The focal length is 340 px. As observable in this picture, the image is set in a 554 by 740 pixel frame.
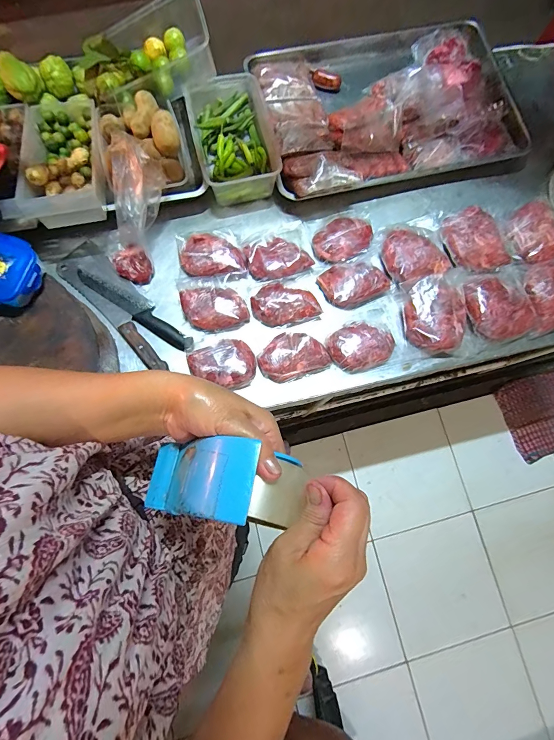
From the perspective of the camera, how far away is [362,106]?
731 millimetres

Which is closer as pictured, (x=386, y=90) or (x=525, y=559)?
(x=386, y=90)

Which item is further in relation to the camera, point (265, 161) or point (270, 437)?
point (265, 161)

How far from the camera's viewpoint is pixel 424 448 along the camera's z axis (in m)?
1.287

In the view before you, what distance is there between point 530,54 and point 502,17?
1.180 m

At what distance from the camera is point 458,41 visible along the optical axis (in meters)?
0.809

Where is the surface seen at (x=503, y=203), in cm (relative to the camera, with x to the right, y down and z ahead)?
(50.1, -37.0, 75.1)

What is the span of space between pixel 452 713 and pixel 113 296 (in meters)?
1.630

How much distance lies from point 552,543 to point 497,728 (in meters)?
0.616

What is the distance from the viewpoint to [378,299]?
706 millimetres

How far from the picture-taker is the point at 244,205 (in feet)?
2.428

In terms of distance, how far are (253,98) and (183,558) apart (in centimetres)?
87.4

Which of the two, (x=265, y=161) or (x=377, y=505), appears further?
(x=377, y=505)

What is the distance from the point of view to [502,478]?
127.0cm

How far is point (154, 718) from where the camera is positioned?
0.781 feet

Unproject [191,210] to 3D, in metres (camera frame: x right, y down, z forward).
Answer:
(-0.181, -0.339, 0.719)

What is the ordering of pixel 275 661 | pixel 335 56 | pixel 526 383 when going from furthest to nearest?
pixel 526 383
pixel 335 56
pixel 275 661

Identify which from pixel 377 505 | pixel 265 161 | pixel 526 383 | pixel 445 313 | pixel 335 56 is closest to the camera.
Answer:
pixel 445 313

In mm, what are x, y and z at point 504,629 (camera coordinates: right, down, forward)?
(776, 881, 1155)

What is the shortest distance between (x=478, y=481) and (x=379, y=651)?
68.1cm

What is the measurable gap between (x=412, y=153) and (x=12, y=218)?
788 mm

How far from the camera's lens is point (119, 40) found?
0.729m

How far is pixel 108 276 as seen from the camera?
679 mm
